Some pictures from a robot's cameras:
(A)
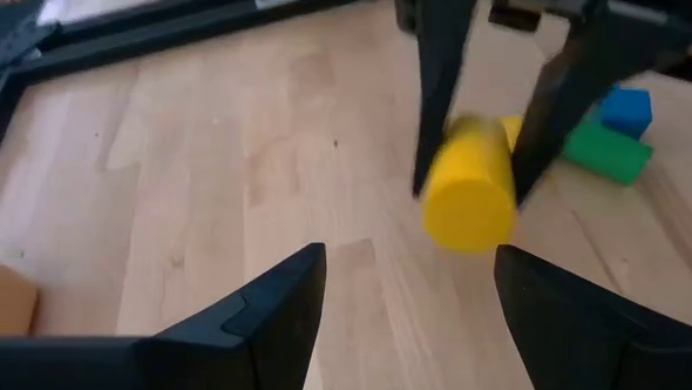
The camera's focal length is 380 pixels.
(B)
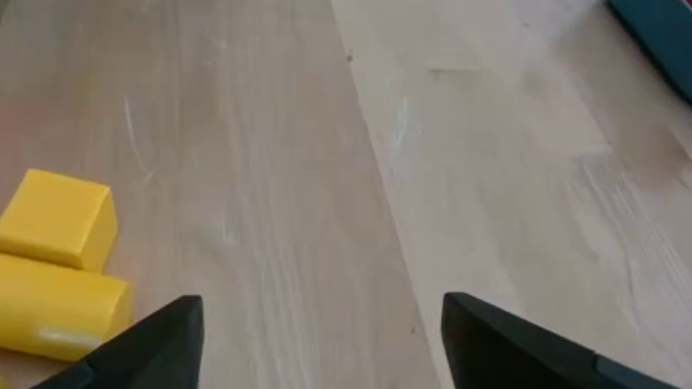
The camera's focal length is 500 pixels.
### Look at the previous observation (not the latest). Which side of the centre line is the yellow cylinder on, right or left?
right

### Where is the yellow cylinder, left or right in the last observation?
left

